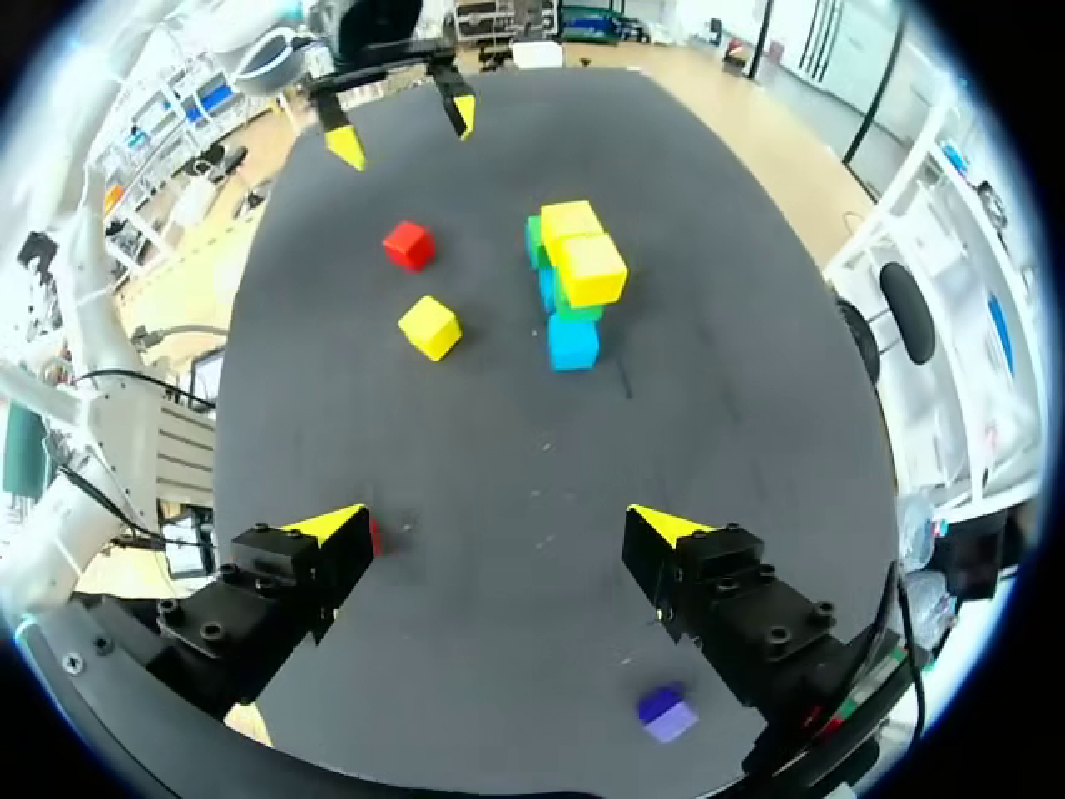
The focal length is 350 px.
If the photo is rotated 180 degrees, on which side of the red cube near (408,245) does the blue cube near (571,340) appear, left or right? Left
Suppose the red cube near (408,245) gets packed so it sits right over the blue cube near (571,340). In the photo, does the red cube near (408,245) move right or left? Right
